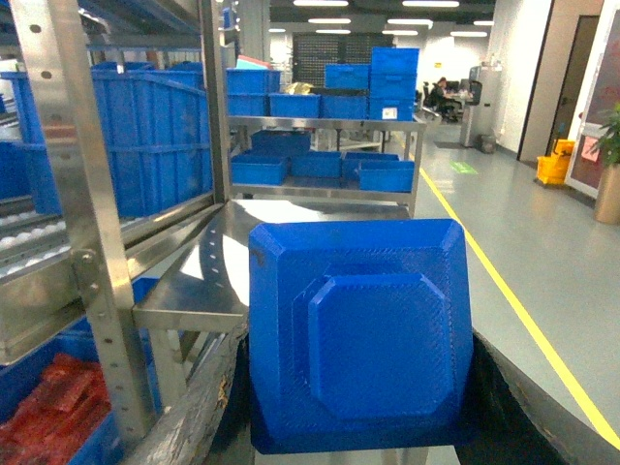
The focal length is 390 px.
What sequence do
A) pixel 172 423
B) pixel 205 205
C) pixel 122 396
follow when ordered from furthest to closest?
1. pixel 205 205
2. pixel 122 396
3. pixel 172 423

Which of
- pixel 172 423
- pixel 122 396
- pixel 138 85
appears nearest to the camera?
pixel 172 423

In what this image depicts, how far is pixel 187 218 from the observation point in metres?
1.011

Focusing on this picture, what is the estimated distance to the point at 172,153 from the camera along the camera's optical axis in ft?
3.320

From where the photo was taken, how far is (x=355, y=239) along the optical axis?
0.238ft

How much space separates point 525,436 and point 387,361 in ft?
0.080

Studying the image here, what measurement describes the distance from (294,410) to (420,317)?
0.028 m

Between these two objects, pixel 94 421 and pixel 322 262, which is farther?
pixel 94 421

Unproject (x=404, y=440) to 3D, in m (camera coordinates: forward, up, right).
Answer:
(0.074, -0.038, 0.016)

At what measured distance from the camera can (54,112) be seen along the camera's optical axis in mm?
494

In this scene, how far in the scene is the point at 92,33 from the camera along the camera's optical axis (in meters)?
1.184

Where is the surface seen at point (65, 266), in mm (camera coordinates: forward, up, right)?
(553, -36, -358)

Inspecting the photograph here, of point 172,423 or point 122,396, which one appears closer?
point 172,423

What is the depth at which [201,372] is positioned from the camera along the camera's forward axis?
70 millimetres

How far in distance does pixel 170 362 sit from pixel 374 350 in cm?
71.8

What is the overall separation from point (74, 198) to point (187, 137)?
604 mm

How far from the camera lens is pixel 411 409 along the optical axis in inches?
2.84

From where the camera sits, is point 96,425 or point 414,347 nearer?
point 414,347

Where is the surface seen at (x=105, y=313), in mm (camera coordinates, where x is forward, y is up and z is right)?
(602, -111, -328)

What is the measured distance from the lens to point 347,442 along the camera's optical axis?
0.243ft

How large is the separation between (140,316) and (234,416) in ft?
2.132

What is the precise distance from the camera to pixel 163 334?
2.207 feet

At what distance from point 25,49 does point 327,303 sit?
0.583 m
